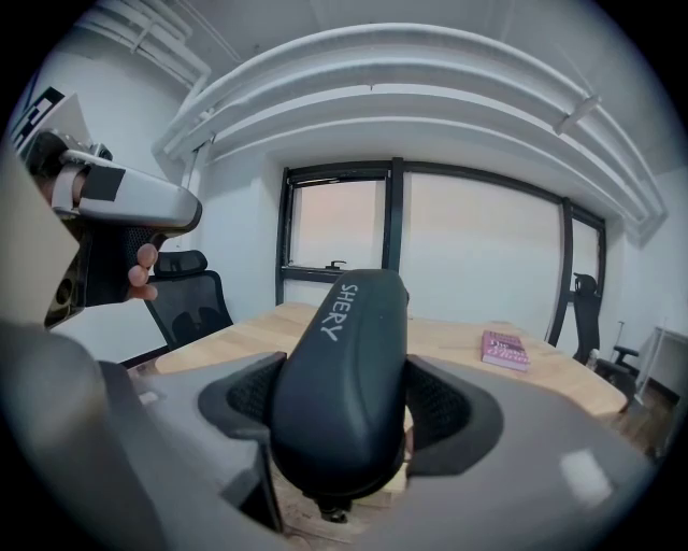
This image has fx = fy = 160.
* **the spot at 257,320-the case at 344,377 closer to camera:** The case at 344,377
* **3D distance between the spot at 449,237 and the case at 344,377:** 130.5 centimeters
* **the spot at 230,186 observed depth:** 108.0 centimeters
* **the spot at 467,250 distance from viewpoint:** 104.8 centimeters
